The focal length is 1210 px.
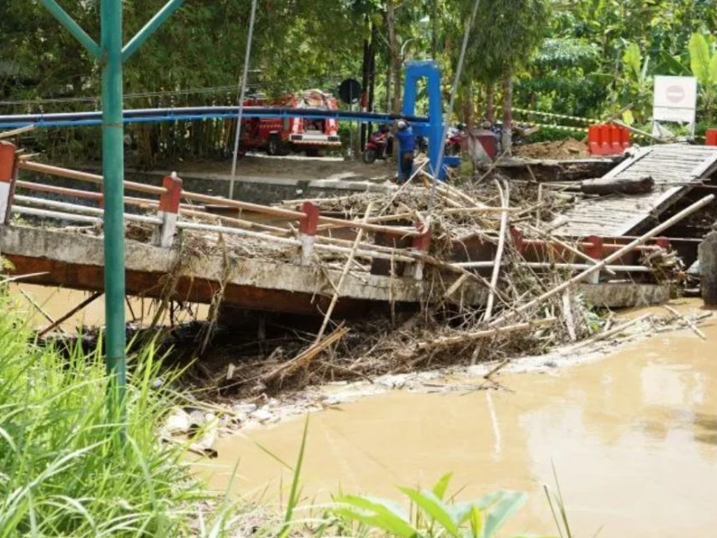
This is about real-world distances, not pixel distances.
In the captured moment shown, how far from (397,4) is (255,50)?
3.04m

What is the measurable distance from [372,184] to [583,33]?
14.2 m

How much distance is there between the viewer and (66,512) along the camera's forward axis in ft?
12.5

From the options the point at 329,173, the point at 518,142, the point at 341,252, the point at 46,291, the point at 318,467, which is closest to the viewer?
the point at 318,467

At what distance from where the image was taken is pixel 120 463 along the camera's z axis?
4.35 m

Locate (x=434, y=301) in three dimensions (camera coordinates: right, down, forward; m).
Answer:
(0.82, 0.35, 13.19)

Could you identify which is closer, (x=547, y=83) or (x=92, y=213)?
(x=92, y=213)

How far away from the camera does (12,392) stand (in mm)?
4585

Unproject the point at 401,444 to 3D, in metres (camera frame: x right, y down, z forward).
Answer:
(0.36, 1.49, 10.28)

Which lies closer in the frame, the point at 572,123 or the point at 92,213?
the point at 92,213

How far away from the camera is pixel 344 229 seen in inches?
566

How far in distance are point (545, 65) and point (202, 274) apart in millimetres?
22472

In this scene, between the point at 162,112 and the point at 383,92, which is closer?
the point at 162,112

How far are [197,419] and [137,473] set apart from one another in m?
5.73

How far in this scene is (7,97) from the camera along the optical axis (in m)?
25.4

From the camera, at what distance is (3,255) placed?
10.1 metres

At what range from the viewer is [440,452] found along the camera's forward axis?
10120 mm

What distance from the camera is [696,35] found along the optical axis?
1056 inches

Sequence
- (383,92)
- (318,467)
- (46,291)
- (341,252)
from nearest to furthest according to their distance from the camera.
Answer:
(318,467)
(341,252)
(46,291)
(383,92)

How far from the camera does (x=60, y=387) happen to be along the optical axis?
5.06 metres

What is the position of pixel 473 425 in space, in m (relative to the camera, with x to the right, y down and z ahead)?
(1.04, 1.41, 10.92)

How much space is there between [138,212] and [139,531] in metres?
17.1

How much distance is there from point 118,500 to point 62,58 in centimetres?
2111
